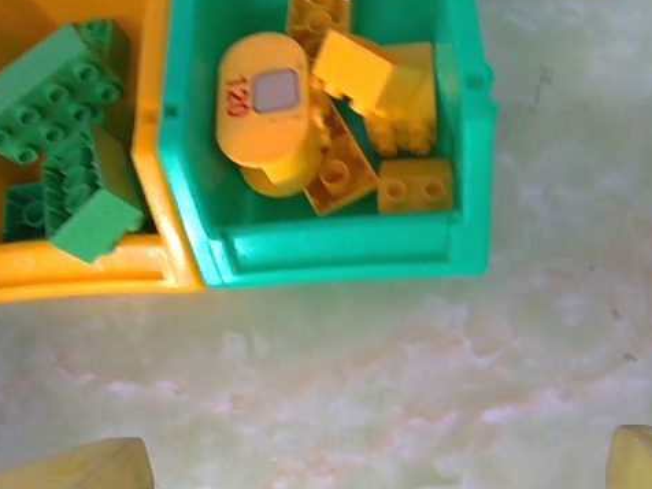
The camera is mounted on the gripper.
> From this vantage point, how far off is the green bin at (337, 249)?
About 21.9 centimeters
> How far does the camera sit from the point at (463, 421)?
About 22.5 centimeters
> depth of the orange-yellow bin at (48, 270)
About 24.6 centimeters
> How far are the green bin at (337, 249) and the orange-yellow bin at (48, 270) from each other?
About 13.1 centimeters
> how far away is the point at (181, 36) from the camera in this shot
About 21.5 centimeters
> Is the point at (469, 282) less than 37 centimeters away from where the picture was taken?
Yes
